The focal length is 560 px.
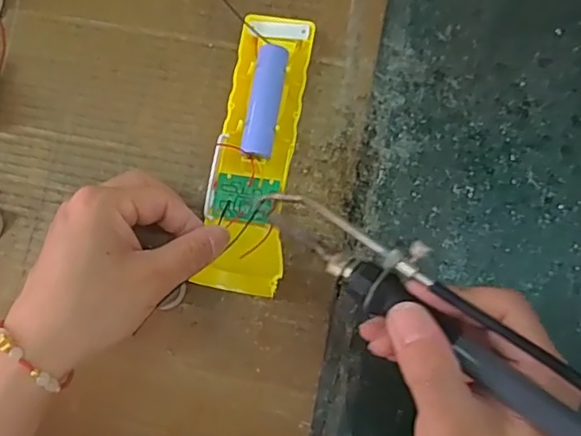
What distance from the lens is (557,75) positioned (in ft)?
1.143

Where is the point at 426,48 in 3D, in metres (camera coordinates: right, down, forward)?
(0.078, -0.101, 0.349)

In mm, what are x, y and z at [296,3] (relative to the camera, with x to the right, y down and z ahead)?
(1, -130, 343)

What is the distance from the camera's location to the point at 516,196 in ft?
1.131

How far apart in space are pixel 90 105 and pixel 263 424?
0.218m

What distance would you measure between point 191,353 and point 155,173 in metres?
0.110

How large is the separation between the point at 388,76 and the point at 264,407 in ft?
0.683

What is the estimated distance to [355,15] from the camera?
34.2 centimetres

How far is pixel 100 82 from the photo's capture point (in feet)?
1.101

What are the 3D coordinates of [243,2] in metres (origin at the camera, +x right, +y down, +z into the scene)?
(-0.031, -0.132, 0.341)

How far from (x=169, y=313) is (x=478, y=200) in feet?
0.631

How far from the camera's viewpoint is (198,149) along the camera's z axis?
334mm

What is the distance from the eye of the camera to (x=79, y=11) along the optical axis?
0.337m

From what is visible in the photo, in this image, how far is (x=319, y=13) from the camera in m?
0.343

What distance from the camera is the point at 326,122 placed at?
1.110 feet

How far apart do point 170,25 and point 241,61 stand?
58 mm

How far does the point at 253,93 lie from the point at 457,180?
13.0 cm

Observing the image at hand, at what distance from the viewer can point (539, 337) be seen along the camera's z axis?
0.243 m
